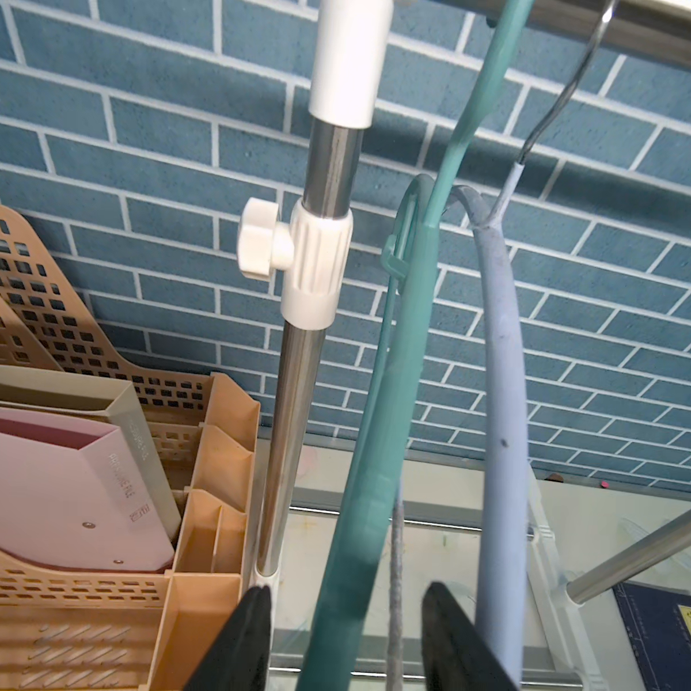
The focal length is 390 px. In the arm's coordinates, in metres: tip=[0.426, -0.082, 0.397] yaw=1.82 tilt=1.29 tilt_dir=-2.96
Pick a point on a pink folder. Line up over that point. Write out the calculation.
Pink folder: pixel (30, 478)
Where the gripper would land: (346, 589)
Gap right in the image ≈ -0.154 m
Gap up in the image ≈ 0.086 m
Image right, in the arm's axes = (cos(yaw), sin(yaw)) = (cos(1.82), sin(1.82)) = (-0.247, 0.969)
Image up, in the arm's axes = (-sin(yaw), cos(yaw)) = (-0.969, -0.247)
Move = gap right × image right + gap up × image up = -0.154 × (-0.247, 0.969) + 0.086 × (-0.969, -0.247) = (-0.045, -0.170) m
Target = tip + move = (0.426, -0.082) + (-0.045, -0.170) = (0.381, -0.252) m
Distance to move = √((-0.045)² + (-0.170)²) = 0.176 m
Lined up already (within 0.02 m)? 0.176 ≥ 0.02, so no
